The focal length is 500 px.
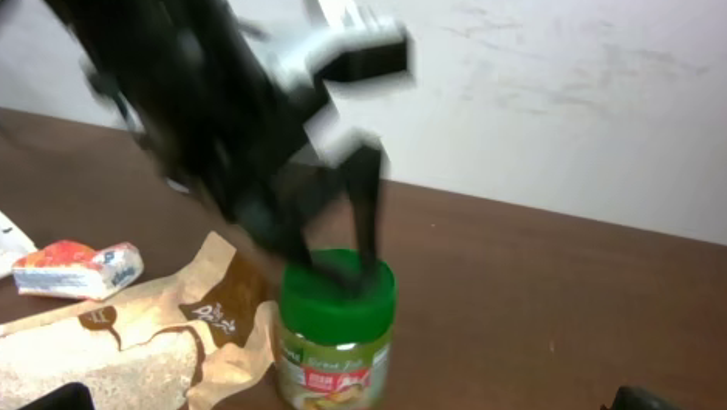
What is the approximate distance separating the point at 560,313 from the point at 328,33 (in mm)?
317

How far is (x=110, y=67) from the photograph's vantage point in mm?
186

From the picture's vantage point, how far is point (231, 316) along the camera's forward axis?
338mm

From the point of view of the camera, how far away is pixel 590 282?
18.95 inches

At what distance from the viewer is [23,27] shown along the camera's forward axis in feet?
2.100

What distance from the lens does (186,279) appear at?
14.96 inches

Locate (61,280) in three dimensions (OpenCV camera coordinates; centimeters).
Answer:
(-21.0, 5.3, 33.7)

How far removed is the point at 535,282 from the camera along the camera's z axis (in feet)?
1.544

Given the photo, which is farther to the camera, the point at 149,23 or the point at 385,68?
the point at 385,68

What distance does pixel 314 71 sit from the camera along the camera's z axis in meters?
0.239

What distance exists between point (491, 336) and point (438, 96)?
304 mm

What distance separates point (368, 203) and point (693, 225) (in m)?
0.543

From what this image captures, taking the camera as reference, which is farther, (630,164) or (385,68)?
(630,164)

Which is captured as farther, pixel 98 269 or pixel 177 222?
pixel 177 222

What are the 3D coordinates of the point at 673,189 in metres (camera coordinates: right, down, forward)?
(0.357, -0.017, 0.589)

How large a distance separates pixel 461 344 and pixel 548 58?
34.2cm

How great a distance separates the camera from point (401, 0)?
556mm

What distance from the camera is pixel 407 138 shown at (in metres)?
0.617

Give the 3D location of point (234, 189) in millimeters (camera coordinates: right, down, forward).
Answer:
(-51, -6, 197)

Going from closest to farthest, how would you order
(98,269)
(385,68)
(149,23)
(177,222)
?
(149,23)
(385,68)
(98,269)
(177,222)

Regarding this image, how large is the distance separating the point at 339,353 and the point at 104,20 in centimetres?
19.0

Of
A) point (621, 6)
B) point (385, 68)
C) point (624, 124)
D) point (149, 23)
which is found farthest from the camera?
point (624, 124)

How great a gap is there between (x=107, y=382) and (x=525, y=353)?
0.286m
